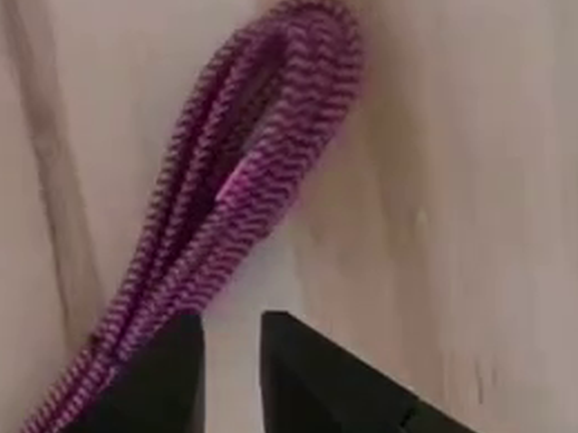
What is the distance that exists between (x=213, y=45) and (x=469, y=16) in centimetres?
4.8

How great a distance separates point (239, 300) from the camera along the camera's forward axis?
15.8 centimetres

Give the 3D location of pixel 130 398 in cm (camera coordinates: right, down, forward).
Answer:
(-1.7, 1.9, 7.4)

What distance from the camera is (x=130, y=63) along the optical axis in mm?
146

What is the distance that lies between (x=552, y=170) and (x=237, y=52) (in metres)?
0.064

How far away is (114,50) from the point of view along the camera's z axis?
0.146 m

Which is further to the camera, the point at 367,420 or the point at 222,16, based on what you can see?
the point at 222,16

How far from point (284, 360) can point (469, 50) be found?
0.260ft

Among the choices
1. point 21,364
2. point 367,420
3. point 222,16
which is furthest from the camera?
point 21,364

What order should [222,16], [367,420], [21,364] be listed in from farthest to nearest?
1. [21,364]
2. [222,16]
3. [367,420]

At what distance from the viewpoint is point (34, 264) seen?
15.9 centimetres

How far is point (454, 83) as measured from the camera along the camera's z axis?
144mm

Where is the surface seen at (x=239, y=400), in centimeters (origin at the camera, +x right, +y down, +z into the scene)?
(-1.2, 4.2, 16.4)

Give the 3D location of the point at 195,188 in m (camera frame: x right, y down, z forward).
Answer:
(-0.019, -0.005, 0.142)

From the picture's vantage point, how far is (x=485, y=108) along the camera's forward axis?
145mm

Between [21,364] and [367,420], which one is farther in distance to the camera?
[21,364]

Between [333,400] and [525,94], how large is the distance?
8.8 centimetres

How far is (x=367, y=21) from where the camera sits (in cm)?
14.2

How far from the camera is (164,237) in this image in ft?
0.478

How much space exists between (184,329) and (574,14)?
0.305ft

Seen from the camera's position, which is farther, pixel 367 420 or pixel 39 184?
pixel 39 184

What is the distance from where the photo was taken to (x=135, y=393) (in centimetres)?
7.5

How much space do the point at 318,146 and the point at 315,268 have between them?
0.030 m
